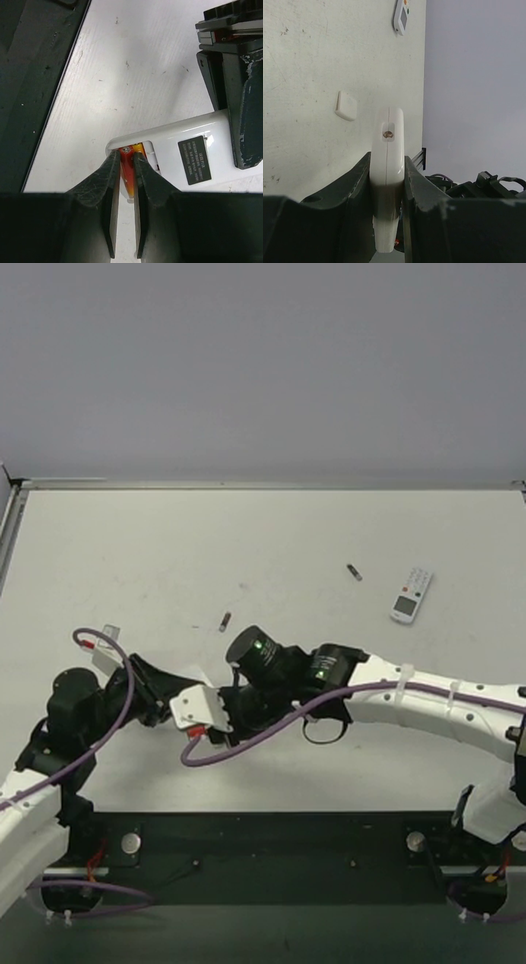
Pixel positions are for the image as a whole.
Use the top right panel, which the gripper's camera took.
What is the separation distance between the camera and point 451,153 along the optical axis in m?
0.83

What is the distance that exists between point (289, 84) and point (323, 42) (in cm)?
8.2

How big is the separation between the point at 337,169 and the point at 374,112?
14.9 centimetres

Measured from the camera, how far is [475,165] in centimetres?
80.2

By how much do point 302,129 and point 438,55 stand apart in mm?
671

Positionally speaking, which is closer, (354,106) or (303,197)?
(303,197)

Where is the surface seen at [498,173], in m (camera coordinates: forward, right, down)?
(0.775, 0.378, 0.153)

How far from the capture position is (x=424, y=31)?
30.40 inches

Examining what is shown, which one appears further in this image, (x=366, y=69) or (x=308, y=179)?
(x=366, y=69)

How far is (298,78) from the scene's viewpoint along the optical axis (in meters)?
0.24

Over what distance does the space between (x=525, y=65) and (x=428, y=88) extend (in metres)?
0.33

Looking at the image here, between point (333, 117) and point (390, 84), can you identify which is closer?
point (333, 117)

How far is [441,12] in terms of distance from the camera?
2.532ft

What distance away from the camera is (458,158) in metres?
0.82

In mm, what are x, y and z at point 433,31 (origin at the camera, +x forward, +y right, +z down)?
(791, 142, -368)

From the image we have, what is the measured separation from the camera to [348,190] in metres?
0.08

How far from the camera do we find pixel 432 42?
79.6 centimetres
